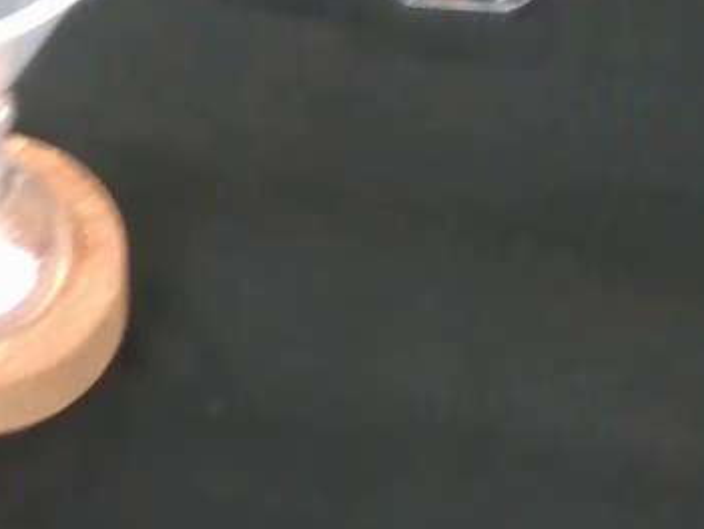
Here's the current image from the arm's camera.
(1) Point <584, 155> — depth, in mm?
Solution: 399 mm or so.
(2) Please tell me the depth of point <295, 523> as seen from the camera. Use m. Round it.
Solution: That's 0.32 m.
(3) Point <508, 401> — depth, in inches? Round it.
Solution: Maybe 14 in.
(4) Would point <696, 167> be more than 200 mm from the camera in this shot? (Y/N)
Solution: Y
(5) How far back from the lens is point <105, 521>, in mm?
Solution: Point <105, 521> sits about 314 mm away.
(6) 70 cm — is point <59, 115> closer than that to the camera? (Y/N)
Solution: Y
